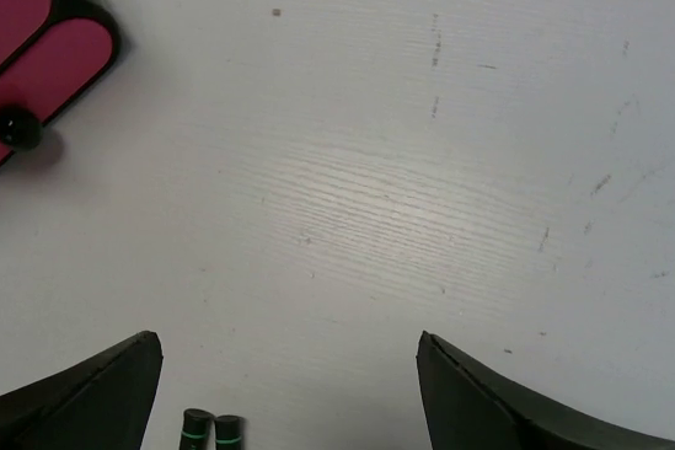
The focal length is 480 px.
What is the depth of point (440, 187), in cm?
29.5
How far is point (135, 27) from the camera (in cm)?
34.7
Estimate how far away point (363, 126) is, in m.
0.31
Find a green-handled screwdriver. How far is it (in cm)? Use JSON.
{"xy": [198, 421], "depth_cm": 31.3}
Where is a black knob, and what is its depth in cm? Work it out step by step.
Position in the image: (17, 128)
Endpoints: (17, 106), (17, 150)
Span in the image = 150 − 106 = 44 px
Actual span ≈ 2.9 cm
Depth = focal length × actual span ÷ span in the image = 480 × 2.9 ÷ 44 = 31.6 cm
